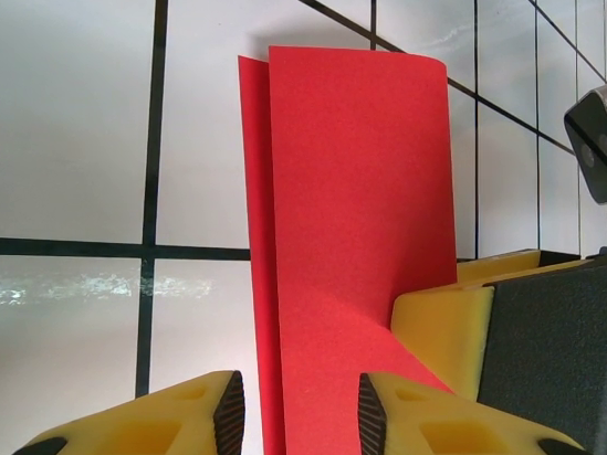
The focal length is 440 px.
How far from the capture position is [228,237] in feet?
0.465

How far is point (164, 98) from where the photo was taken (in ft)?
0.422

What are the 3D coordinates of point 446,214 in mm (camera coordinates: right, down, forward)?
(55, -5, 170)

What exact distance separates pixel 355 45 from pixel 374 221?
0.083 meters

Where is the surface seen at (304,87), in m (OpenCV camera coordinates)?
(0.000, -0.048, 0.151)

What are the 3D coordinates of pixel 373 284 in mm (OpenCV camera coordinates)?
(25, 20, 157)

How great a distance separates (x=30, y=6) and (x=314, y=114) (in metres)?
0.086

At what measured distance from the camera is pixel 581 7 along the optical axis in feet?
1.396

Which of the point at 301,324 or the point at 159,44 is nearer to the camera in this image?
the point at 159,44

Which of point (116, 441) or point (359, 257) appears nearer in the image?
point (116, 441)

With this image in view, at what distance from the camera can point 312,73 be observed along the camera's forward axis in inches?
5.99

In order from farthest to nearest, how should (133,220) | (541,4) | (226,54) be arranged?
(541,4), (226,54), (133,220)

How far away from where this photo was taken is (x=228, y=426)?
79 mm

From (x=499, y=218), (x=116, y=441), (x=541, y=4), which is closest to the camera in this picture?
(x=116, y=441)

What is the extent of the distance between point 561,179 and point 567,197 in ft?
0.073

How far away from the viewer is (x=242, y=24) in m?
0.149

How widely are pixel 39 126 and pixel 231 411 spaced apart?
8.2cm

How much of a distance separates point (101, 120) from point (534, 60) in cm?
33.4

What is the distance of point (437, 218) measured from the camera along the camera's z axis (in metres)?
0.169

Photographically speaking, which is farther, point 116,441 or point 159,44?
point 159,44

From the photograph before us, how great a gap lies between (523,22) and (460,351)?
29.3 centimetres

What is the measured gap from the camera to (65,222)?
0.357 ft

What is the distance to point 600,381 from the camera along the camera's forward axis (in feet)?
0.381
